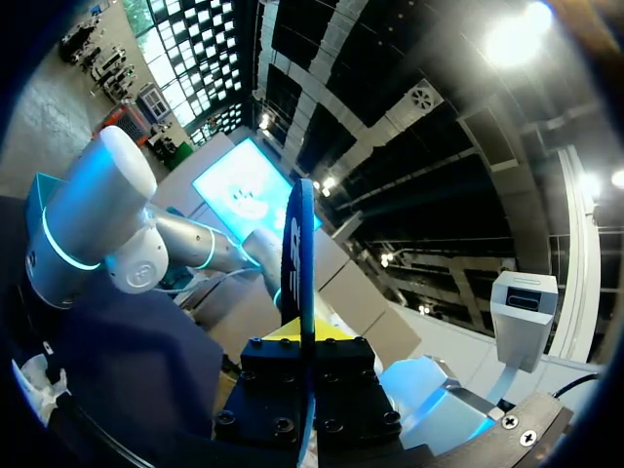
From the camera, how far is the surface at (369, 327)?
2.21 m
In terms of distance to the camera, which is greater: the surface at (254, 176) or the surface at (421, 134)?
The surface at (421, 134)
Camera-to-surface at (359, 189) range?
7.81 m
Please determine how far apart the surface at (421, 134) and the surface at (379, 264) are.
6.18 m
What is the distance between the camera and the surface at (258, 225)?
1.69 m
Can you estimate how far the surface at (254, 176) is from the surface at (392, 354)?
2.61 m
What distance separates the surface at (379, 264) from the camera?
9.21 m
